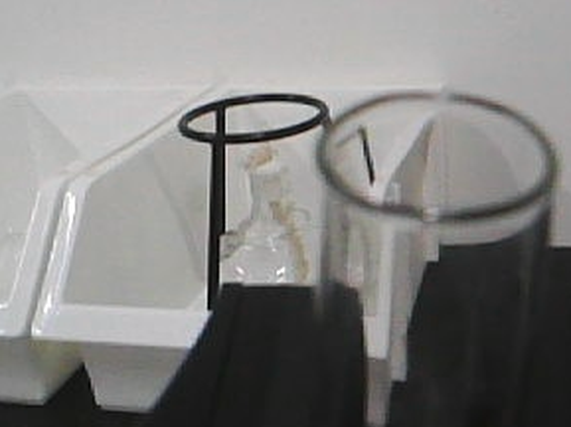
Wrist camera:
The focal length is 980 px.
Weighing the spot at <6, 149> against the spot at <44, 358> for camera distance, the nearer is the spot at <44, 358>.
Between the spot at <62, 52> and the spot at <139, 313>, the one lying at greater depth is the spot at <62, 52>.
The straight-line distance between the spot at <4, 202> and the spot at <542, 105> is 36.3 cm.
The picture puts the spot at <4, 202> at a depth of 69.2 cm.
The spot at <30, 129> is at a depth of 70.6 cm.
